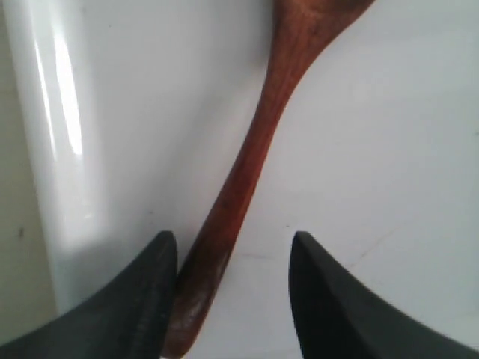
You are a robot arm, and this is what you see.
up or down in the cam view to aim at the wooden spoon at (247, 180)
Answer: up
